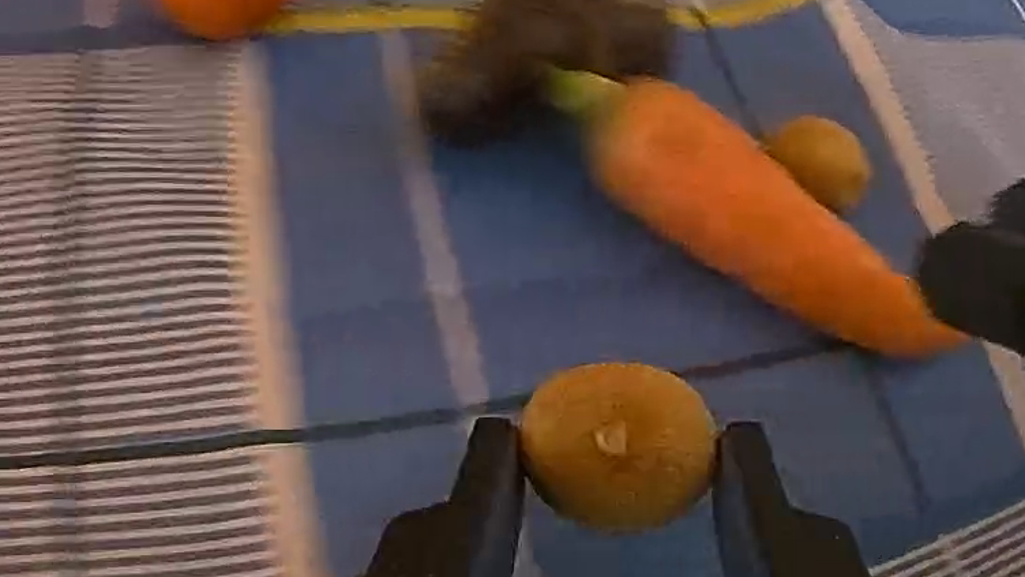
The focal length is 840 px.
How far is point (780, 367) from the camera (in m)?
0.179
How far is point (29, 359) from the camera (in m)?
0.129
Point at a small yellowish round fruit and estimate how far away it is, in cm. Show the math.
Position in the image: (616, 439)
Edges: (521, 446), (713, 446)
Apparent size = 713 − 521 = 192 px
Physical size ≈ 2.8 cm
Depth = focal length × physical size ÷ apparent size = 840 × 2.8 ÷ 192 = 12.2 cm
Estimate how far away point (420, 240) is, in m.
0.172
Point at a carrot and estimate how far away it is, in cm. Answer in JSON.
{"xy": [669, 156], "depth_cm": 17.3}
